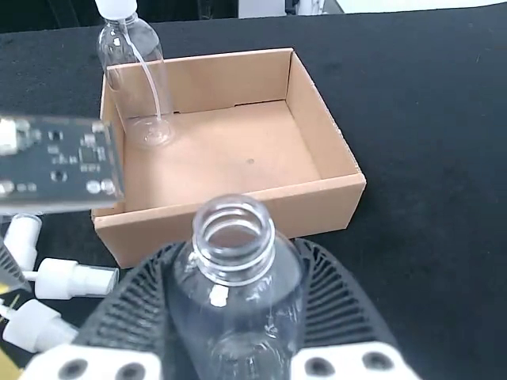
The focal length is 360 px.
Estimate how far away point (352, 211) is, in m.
0.22
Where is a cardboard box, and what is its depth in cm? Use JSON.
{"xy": [259, 134], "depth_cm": 28.5}
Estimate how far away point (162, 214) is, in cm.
18.4
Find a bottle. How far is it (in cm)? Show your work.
Pixel: (127, 39)
Endpoints: (106, 77), (163, 64)
Size in pixels = √((163 - 106)² + (77 - 64)²) = 58 px
Real size ≈ 3.9 cm
Depth = focal length · real size / size in pixels = 360 · 3.9 / 58 = 24.2 cm
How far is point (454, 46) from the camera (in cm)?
35.4
